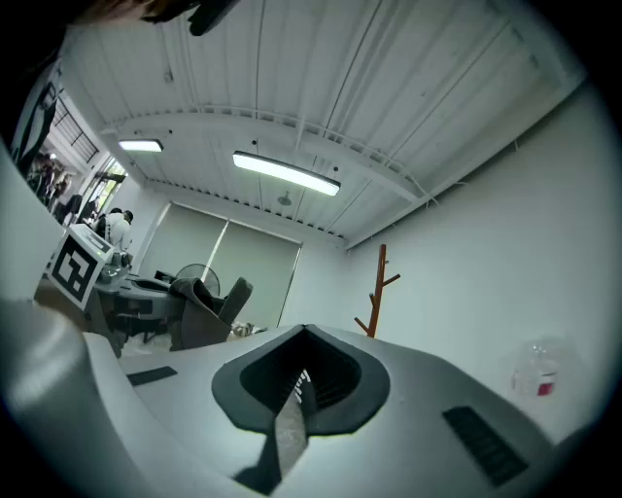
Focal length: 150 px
The difference in camera distance, pixel (x=324, y=314) minus pixel (x=273, y=147), is one hundred eighteen centimetres.
Going straight from pixel (x=273, y=147) to pixel (x=432, y=306) covers two hundred thirty-three centimetres.
In the depth comparison of pixel (x=256, y=168) and pixel (x=432, y=306), the closer one is pixel (x=432, y=306).
Pixel (x=205, y=273) has a depth from the camera of one hundred ninety centimetres.
The actual distance between pixel (x=317, y=278) and pixel (x=207, y=235) is close to two hundred thirty-nine centimetres.
In the real scene, pixel (x=256, y=168) and pixel (x=324, y=314) are separated by two hundred fifty-six centimetres, point to point.
